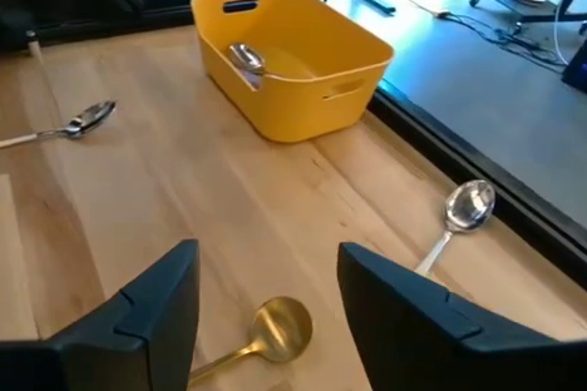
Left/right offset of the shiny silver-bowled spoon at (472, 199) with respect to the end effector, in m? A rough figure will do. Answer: The lateral move that lines the hand up with the shiny silver-bowled spoon at (472, 199) is 0.18 metres to the right.
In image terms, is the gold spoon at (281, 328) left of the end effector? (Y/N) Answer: N
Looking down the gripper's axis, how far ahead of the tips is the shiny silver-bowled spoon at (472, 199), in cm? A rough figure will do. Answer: The forward distance from the fingertips along the approach axis to the shiny silver-bowled spoon at (472, 199) is 22 centimetres.
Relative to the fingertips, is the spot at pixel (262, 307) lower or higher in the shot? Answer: In the shot, the spot at pixel (262, 307) appears lower than the fingertips.
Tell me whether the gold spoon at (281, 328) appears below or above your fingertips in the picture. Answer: The gold spoon at (281, 328) appears below the fingertips in the picture.
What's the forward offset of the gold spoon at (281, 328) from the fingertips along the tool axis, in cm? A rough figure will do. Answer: The approach depth from the fingertips to the gold spoon at (281, 328) is about 11 centimetres.
